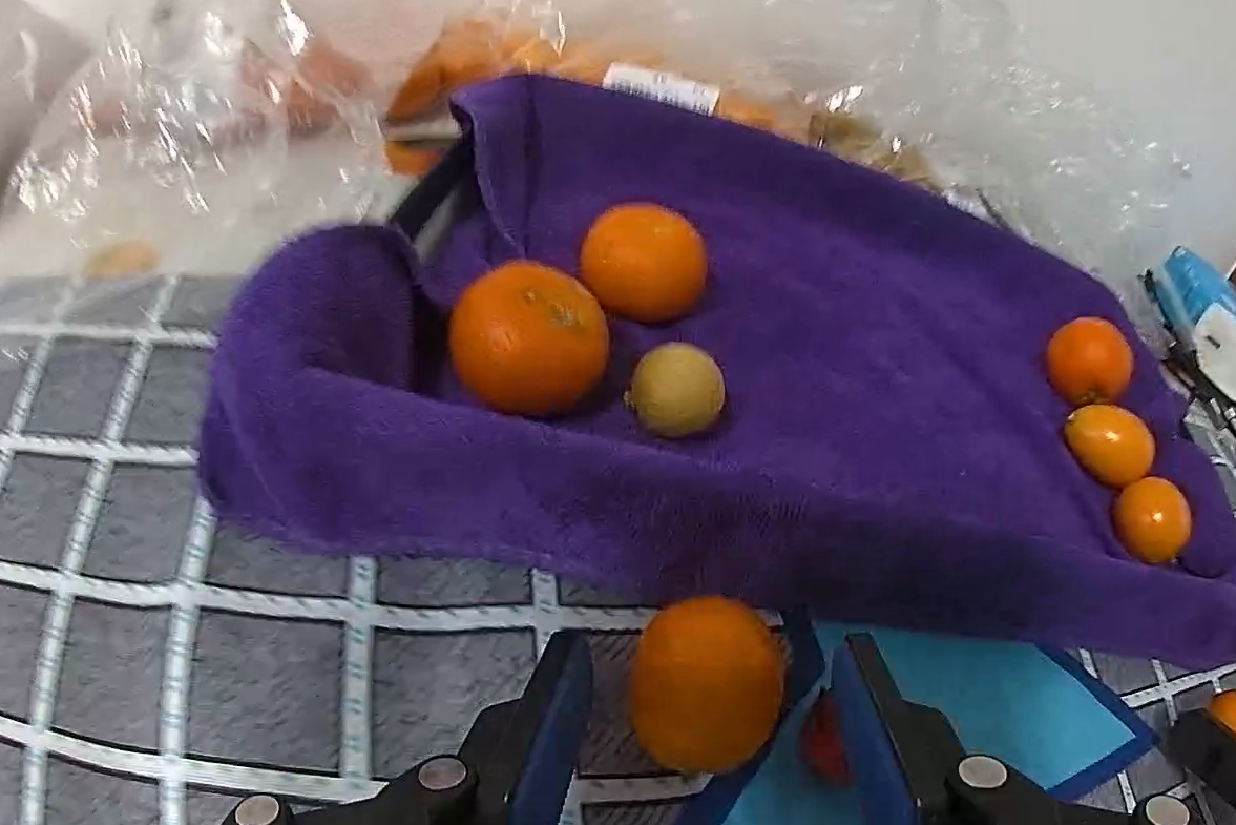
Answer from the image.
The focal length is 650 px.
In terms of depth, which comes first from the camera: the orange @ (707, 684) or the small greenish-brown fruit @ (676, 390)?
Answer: The orange.
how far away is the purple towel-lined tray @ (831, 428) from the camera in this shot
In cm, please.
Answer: ~19.7 cm.
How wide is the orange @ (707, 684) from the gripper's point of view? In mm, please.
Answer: ~30 mm.
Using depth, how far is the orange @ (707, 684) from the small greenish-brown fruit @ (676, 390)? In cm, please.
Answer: ~7.6 cm.
